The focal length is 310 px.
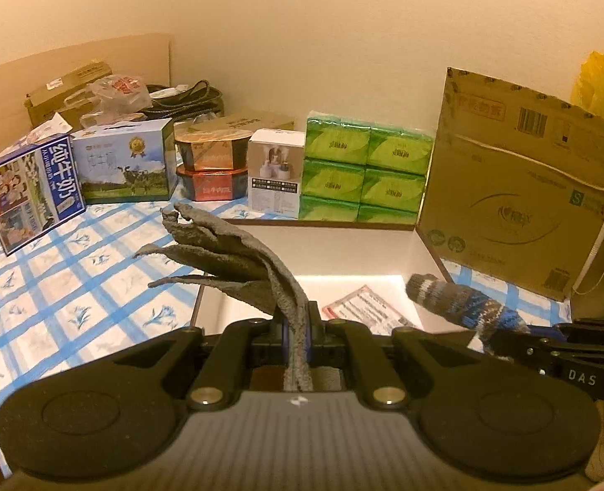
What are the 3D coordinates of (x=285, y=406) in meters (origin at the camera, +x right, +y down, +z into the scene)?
(-0.003, 0.034, 0.059)

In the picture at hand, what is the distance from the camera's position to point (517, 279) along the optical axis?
0.552 meters

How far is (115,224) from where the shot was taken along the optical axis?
664mm

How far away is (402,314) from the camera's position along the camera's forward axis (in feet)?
1.647

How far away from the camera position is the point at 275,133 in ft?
2.301

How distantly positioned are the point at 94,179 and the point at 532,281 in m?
1.110

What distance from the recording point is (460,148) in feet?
1.687

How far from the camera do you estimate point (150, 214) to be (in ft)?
2.340

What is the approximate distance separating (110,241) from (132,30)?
1386 mm

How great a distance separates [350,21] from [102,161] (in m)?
0.994

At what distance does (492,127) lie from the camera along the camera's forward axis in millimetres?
457

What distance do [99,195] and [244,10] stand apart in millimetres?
1070

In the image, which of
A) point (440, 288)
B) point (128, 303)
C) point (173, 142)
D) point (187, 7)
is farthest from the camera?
point (187, 7)

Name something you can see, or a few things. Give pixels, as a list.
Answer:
- folded grey cloth (233, 253)

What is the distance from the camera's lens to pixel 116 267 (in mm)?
540

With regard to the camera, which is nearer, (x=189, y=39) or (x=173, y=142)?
(x=173, y=142)

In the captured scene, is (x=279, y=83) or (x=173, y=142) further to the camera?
(x=279, y=83)

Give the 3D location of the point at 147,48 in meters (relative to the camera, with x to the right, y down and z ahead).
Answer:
(-0.861, -1.083, 1.307)
